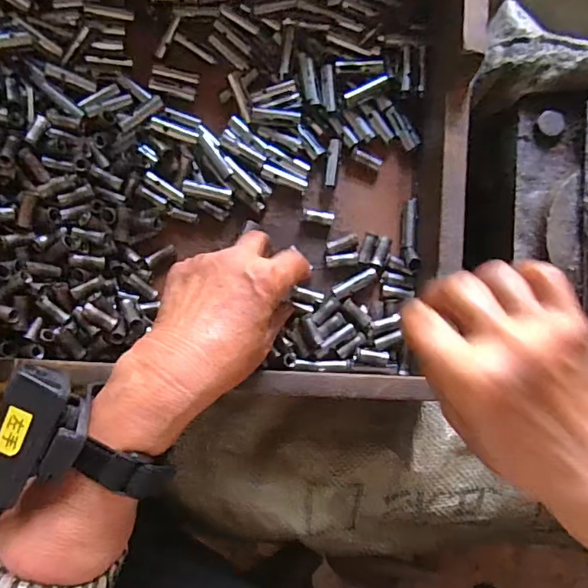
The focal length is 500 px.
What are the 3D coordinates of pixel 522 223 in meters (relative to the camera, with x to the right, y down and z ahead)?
(0.169, -0.049, 0.389)

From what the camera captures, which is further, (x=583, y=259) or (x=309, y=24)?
(x=309, y=24)

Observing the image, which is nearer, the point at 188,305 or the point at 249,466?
the point at 188,305

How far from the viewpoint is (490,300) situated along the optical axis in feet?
0.828

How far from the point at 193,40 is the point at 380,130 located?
162mm

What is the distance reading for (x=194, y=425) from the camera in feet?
1.255

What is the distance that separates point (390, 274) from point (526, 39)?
193 millimetres

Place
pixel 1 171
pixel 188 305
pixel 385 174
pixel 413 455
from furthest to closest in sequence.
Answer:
pixel 385 174
pixel 413 455
pixel 1 171
pixel 188 305

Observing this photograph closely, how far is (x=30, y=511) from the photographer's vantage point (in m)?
0.259

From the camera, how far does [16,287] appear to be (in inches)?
13.11

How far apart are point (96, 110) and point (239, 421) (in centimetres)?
26.0

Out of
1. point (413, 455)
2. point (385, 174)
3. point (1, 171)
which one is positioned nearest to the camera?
point (1, 171)

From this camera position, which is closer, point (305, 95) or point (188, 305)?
point (188, 305)

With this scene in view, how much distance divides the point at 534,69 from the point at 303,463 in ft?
1.109

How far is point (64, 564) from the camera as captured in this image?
251mm

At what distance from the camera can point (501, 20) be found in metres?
0.413

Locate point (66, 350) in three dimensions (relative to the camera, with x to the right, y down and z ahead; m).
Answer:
(-0.163, 0.042, 0.349)

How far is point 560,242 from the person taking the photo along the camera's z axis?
37.2 centimetres

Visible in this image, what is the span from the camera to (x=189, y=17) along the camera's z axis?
41.6 cm

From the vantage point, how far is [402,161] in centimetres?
42.5

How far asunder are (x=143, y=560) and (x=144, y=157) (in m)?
0.313

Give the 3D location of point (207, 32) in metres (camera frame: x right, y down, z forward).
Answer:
(-0.070, -0.202, 0.416)

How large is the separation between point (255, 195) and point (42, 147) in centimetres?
15.8
